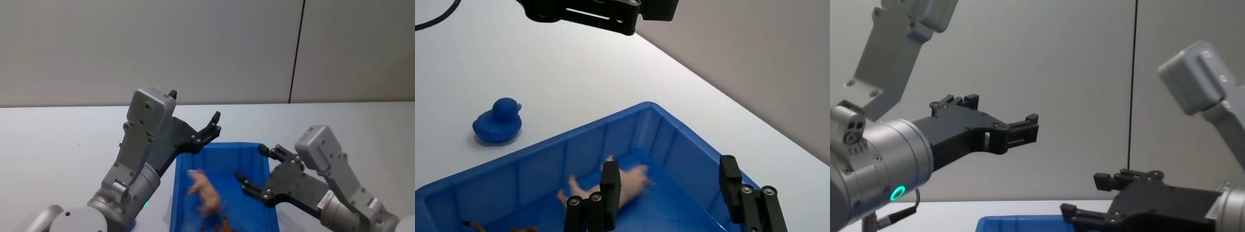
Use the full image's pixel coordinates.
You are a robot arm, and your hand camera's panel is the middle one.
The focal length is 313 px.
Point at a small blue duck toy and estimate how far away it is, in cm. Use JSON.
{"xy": [498, 122], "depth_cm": 34.8}
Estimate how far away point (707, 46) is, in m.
0.58
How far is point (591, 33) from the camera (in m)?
0.62
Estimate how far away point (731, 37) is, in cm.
54.0
